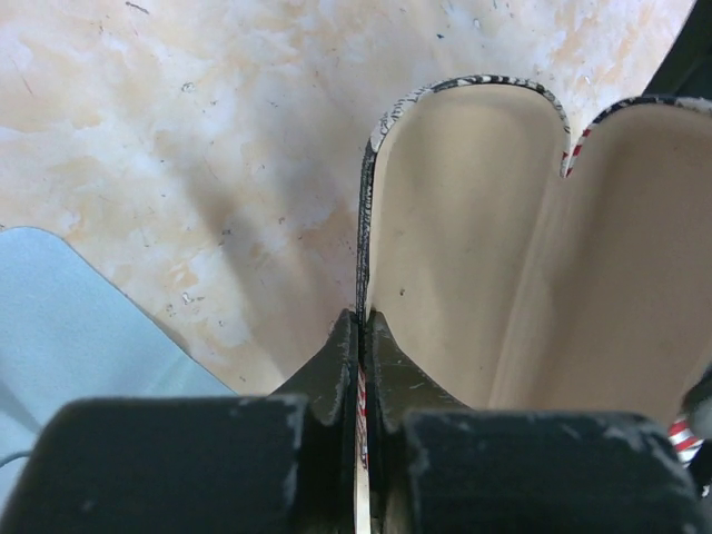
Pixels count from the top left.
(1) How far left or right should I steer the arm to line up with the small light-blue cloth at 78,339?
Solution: 3.8in to the left
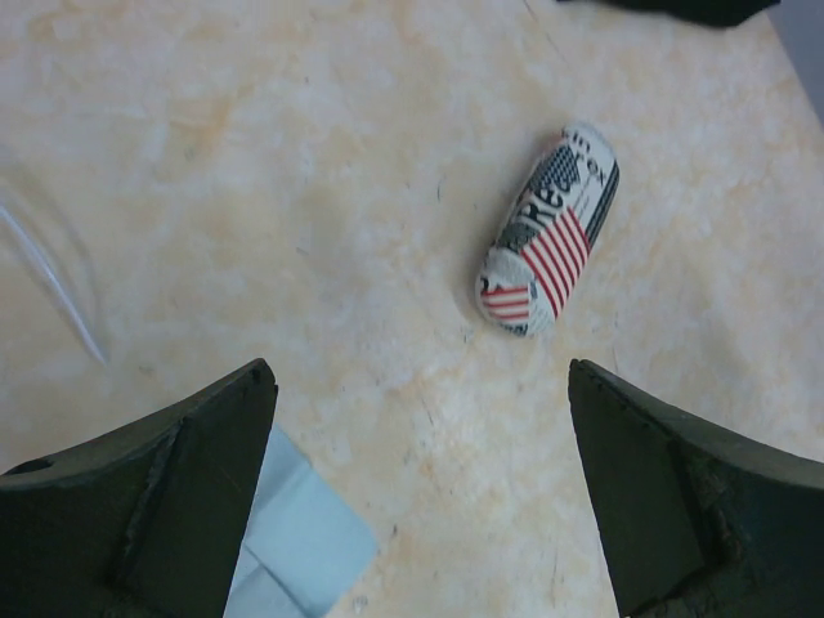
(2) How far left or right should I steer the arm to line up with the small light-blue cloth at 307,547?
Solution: 2.5in to the left
